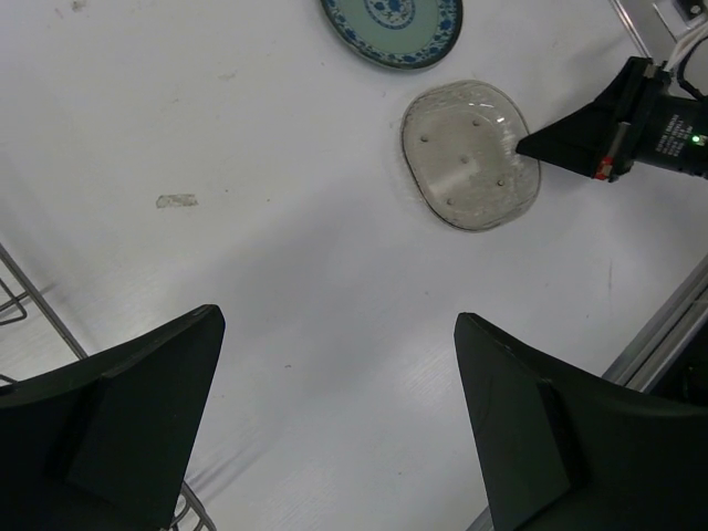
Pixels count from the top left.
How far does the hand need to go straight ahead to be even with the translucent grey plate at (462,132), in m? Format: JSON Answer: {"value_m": 0.30}
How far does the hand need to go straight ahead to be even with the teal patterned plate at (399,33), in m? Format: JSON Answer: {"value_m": 0.36}
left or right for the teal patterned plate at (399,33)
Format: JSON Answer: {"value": "right"}
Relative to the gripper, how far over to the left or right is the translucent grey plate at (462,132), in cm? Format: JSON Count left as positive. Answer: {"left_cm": -11}
